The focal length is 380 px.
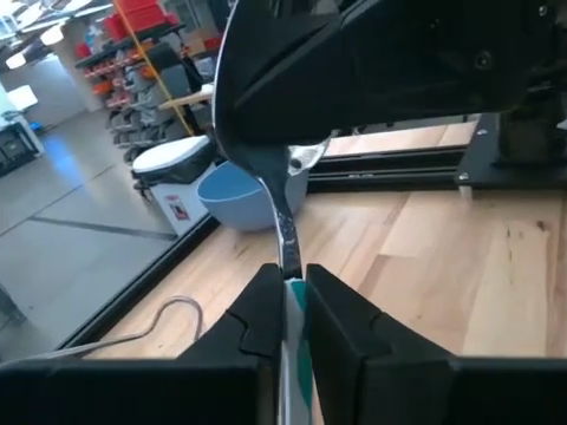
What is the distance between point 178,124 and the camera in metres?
2.616

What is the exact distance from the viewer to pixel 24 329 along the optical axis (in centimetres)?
207.1

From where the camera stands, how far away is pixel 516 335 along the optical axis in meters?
0.259

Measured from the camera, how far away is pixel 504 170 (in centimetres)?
38.4

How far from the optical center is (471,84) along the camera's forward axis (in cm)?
11.0

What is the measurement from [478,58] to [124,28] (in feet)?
9.109

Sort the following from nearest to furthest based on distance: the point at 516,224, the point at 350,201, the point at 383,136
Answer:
the point at 516,224 < the point at 350,201 < the point at 383,136

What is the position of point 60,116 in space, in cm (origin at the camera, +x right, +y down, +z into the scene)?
(-295.4, -127.8, 486.3)

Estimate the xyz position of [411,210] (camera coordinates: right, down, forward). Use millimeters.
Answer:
(136, -2, 417)

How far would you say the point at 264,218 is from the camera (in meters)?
0.452

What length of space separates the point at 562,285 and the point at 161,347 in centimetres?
33.4

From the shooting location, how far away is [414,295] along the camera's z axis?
1.038 ft

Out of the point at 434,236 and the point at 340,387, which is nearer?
the point at 340,387

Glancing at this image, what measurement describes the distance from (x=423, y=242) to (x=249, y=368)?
1.179 feet

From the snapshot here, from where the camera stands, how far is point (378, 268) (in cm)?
35.8

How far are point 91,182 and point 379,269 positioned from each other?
4.550 metres

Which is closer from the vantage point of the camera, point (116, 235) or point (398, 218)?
point (398, 218)

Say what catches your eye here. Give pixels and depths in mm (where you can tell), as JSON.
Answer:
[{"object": "white bucket", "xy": [164, 175], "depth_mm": 1882}, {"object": "spoon", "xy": [284, 230]}, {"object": "blue bowl", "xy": [230, 197]}, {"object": "pale wooden table", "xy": [539, 294], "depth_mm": 280}]
